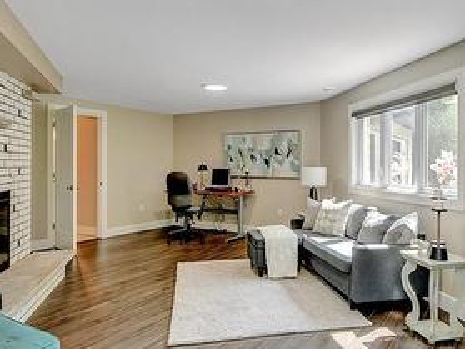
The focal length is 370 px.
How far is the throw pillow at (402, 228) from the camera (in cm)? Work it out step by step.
Edges: (385, 232), (418, 232)
True size ≈ 29.0 cm
Size in the image = 418 - 385 = 33 px
Distance from the camera = focal length * true size / size in the image = 370 * 29.0 / 33 = 325.2 cm
